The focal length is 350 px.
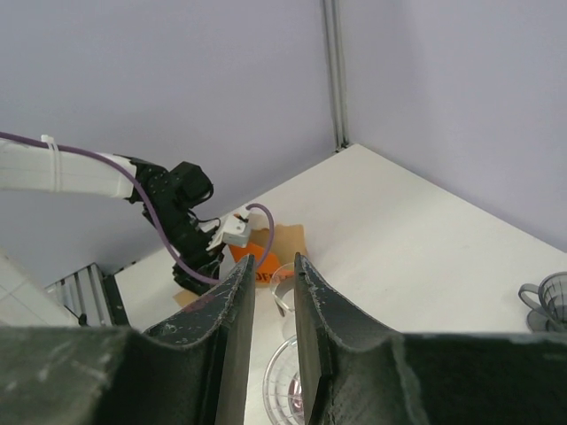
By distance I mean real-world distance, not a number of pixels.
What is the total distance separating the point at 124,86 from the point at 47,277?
17.93 inches

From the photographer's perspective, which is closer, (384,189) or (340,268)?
(340,268)

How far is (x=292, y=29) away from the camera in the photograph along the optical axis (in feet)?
2.568

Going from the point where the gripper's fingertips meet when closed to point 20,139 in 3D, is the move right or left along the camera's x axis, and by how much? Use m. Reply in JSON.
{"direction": "left", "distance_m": 0.289}

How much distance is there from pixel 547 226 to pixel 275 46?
2.147ft

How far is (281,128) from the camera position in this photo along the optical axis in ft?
2.948

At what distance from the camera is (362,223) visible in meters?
0.746

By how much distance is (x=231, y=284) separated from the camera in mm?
106

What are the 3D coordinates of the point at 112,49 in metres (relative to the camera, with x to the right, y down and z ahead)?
(-0.306, -0.299, 0.617)

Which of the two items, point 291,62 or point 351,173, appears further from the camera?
point 351,173

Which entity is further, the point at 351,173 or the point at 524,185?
the point at 351,173

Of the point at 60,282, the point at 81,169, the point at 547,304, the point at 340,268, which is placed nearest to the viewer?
the point at 81,169

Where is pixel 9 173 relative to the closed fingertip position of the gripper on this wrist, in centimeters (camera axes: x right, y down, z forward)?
(-29.0, -6.5, 21.8)

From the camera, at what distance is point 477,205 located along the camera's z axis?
0.725 m

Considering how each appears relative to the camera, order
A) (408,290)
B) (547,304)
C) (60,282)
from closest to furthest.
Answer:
(547,304)
(408,290)
(60,282)

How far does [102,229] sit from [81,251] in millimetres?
68

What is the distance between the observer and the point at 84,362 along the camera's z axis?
0.031 m

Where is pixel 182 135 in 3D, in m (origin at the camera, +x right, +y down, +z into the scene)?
(-0.222, -0.176, 0.767)

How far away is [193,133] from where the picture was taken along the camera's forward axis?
2.552ft

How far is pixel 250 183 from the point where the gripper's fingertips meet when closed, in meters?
0.794

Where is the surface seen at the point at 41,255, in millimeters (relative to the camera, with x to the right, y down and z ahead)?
(-515, 85, 730)

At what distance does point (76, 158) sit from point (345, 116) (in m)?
0.716

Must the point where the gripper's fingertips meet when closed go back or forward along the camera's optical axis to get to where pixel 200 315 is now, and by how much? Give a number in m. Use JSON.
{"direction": "back", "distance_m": 0.066}

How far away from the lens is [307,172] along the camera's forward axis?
920mm

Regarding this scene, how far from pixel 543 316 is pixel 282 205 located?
53.7 centimetres

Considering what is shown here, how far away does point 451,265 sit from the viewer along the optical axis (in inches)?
24.71

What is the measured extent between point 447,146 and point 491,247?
0.222m
